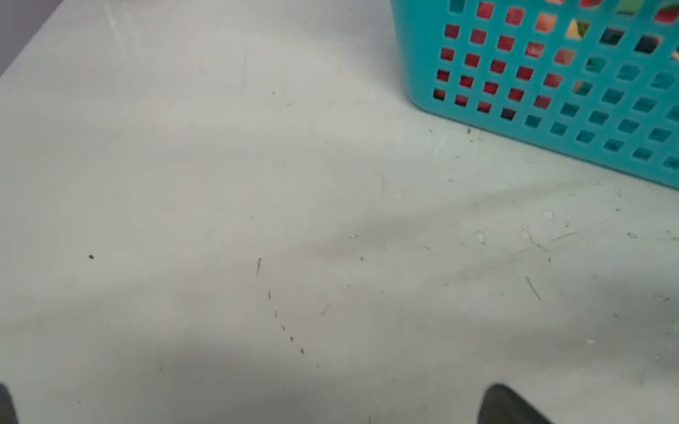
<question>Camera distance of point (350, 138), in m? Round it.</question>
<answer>approx. 0.25 m</answer>
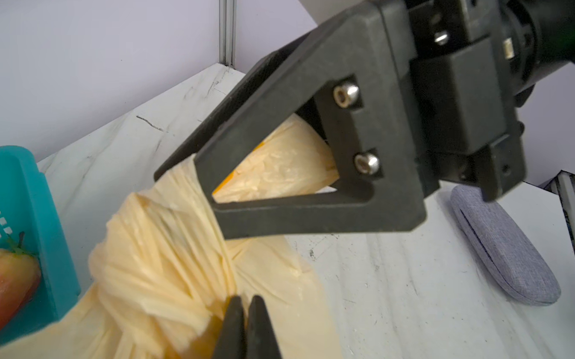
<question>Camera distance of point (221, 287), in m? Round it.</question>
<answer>approx. 0.11 m</answer>
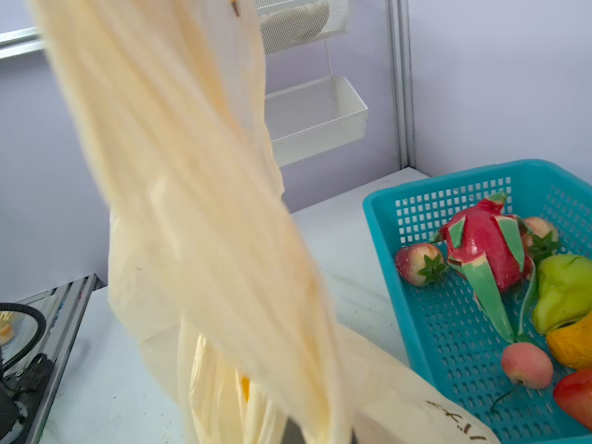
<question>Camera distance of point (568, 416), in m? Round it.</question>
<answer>approx. 0.29 m</answer>
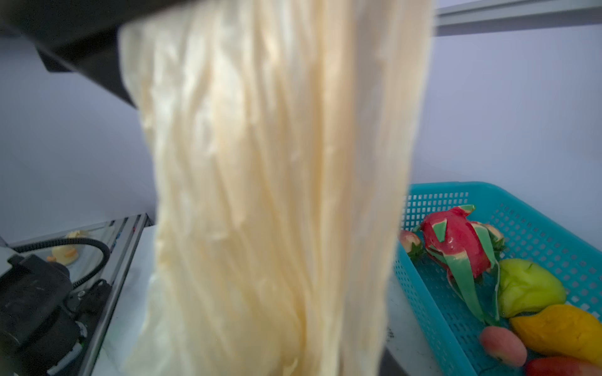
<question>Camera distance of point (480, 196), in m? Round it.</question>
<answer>approx. 0.43 m</answer>
